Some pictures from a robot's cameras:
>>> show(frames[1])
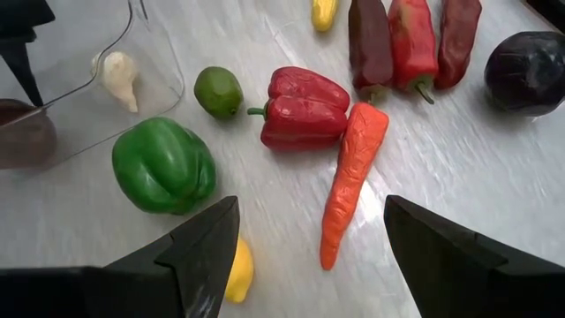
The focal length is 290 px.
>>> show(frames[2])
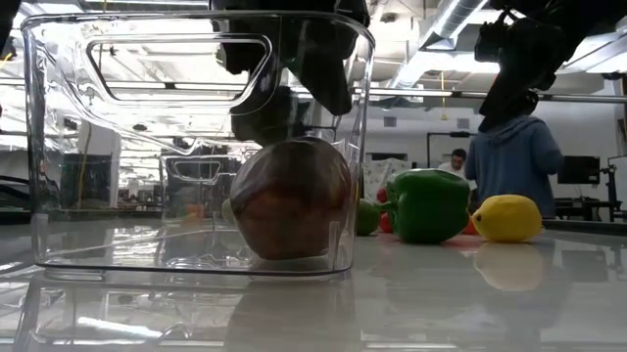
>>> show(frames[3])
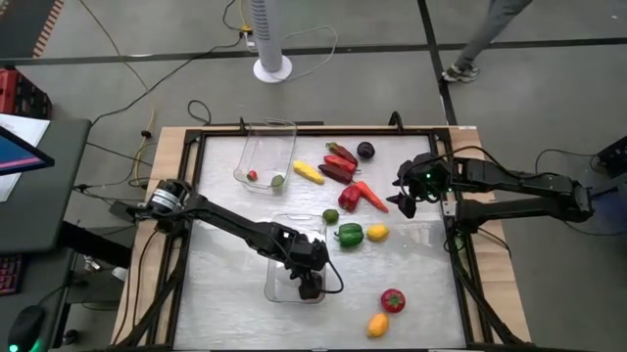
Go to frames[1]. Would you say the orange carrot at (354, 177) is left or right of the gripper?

right

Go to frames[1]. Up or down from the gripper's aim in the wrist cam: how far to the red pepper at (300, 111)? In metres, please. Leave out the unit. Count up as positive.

+0.011

